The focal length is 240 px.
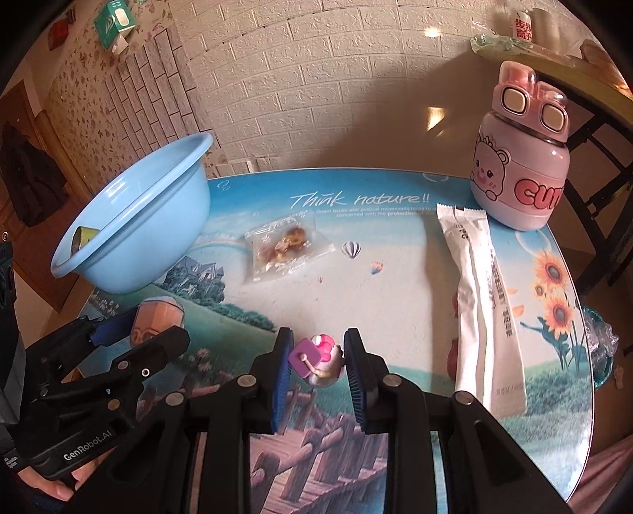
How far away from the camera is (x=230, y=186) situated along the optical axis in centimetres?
32.8

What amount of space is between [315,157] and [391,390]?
2.682 ft

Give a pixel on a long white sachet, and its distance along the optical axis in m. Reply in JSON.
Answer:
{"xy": [482, 308], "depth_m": 0.130}

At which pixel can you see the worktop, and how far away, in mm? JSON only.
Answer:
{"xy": [395, 277], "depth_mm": 177}

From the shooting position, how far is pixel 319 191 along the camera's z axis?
27.0cm

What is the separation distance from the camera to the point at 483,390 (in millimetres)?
103

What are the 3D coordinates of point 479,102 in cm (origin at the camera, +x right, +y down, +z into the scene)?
(44.9, -46.8, 43.4)

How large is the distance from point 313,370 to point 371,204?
0.621ft

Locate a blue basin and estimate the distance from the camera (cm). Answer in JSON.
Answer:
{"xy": [139, 230], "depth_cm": 16.5}

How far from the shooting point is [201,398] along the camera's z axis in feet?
0.223

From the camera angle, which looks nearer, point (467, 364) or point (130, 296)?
point (467, 364)

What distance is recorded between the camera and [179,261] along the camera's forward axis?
0.238 m

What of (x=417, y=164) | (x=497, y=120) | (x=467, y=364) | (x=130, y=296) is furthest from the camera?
(x=417, y=164)

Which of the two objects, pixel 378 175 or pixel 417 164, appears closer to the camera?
pixel 378 175

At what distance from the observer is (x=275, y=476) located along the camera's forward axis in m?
0.101

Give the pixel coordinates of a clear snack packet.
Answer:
[287,247]

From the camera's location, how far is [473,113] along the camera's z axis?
468mm

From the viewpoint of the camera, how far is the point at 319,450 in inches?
4.31

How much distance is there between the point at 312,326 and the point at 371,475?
0.105m

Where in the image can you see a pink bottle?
[518, 173]

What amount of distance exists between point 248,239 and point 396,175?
0.627ft

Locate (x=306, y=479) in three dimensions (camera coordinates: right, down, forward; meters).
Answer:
(-0.006, 0.117, 0.098)
